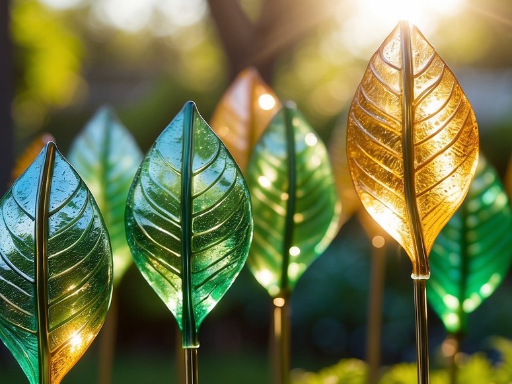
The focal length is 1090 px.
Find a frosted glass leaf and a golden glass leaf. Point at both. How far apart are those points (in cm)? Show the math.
Frosted glass leaf: at (46, 271), depth ≈ 87.2 cm
Golden glass leaf: at (411, 142), depth ≈ 89.3 cm
Difference across the image ≈ 31.3 cm
Depth difference = 89.3 − 87.2 = 2.1 cm
Straight-line distance = √(difference across the image² + depth difference²) = √(31.3² + 2.1²) = 31.4 cm
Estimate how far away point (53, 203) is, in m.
0.874
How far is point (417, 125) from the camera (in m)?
0.899
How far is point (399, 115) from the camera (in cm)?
89.5
